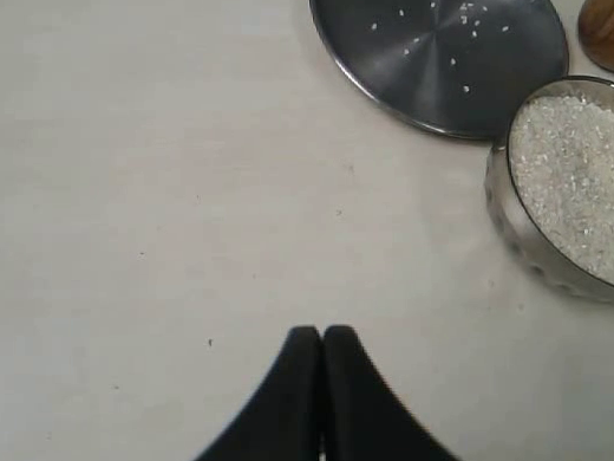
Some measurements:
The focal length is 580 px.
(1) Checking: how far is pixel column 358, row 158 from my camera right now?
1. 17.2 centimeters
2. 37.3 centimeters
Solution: 2. 37.3 centimeters
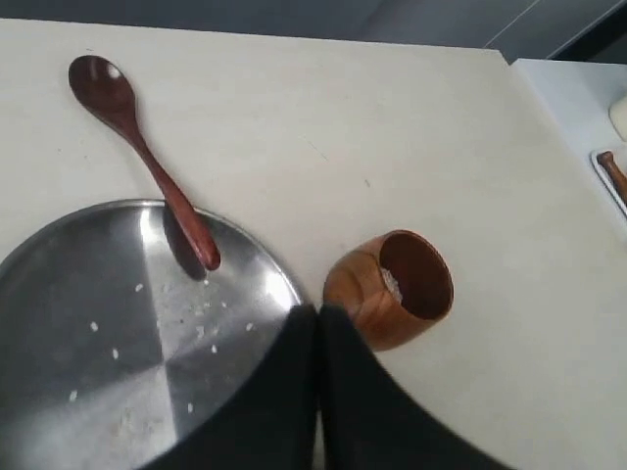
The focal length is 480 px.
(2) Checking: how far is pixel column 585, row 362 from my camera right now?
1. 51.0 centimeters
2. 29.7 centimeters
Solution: 1. 51.0 centimeters
